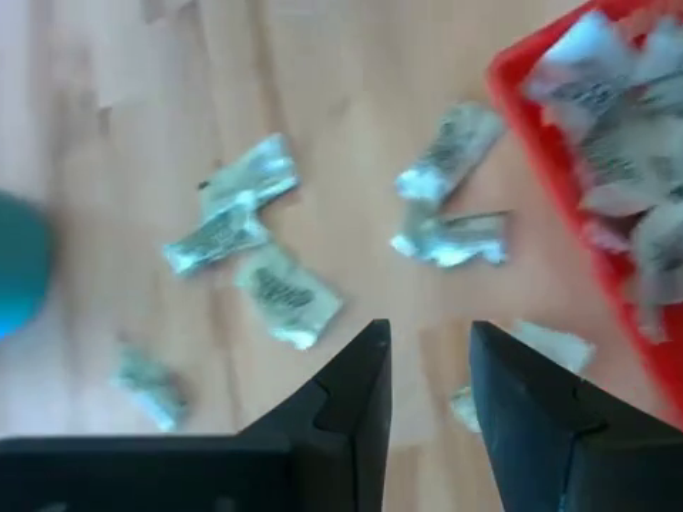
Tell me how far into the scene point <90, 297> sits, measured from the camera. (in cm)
roughly 29.4 cm
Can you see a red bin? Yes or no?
yes
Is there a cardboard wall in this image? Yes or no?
no
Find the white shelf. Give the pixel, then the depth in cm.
not in the image
